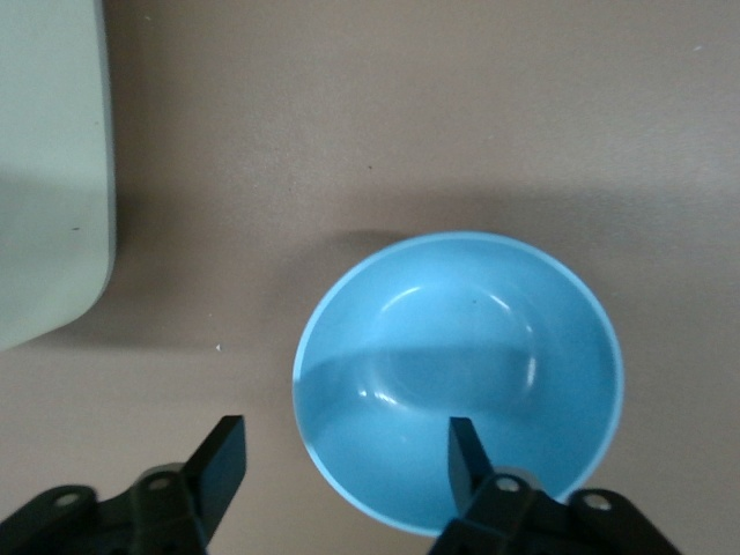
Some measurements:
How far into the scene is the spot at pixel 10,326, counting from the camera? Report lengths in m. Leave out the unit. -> 0.158
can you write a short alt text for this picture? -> a blue bowl on a brownish surface, with black gripper fingers in front and a pale object at the left.
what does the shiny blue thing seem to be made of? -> smooth plastic
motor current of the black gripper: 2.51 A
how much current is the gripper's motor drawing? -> 2.51 A
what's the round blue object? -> a bowl
